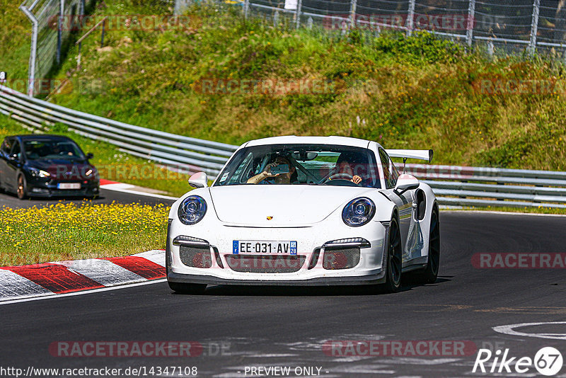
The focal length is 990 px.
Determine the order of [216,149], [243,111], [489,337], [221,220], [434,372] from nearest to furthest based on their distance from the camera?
[434,372] → [489,337] → [221,220] → [216,149] → [243,111]

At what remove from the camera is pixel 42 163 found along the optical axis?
2192 centimetres

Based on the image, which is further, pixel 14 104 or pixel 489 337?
pixel 14 104

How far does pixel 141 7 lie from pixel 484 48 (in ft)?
50.9

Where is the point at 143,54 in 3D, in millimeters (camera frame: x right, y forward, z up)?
(-5249, 37562, 5062)

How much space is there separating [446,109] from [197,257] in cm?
2181

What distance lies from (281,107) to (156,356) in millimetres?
26357

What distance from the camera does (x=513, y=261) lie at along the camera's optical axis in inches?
480

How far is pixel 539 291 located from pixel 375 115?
69.0ft

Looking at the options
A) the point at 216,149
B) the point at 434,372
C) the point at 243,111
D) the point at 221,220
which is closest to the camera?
the point at 434,372

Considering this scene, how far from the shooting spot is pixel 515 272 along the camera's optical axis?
35.8ft

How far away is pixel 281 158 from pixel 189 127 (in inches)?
900

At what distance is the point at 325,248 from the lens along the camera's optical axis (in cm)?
834

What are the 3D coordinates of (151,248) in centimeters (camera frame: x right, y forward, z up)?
(-160, 1211, -73)

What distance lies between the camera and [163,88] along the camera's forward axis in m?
35.3

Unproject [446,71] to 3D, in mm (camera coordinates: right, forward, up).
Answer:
(5196, 31562, 3714)

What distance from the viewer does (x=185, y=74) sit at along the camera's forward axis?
35.8m

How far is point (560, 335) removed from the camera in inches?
263

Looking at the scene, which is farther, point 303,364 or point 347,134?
point 347,134

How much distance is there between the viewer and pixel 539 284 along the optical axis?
384 inches

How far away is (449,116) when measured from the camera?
2902 cm

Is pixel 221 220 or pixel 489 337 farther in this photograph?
pixel 221 220

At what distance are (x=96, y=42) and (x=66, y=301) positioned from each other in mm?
32118
